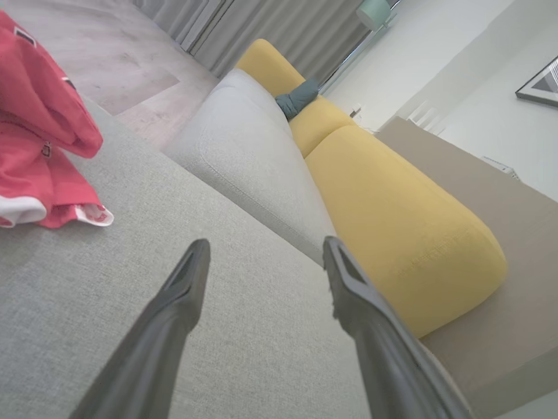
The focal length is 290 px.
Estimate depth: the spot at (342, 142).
~150.0 cm
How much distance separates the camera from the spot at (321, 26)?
~336.2 cm
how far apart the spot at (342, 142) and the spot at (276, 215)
~94.1 cm
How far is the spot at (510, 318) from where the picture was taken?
~76.5 cm
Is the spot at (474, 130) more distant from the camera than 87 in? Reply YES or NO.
NO
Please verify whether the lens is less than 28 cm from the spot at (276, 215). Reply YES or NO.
NO
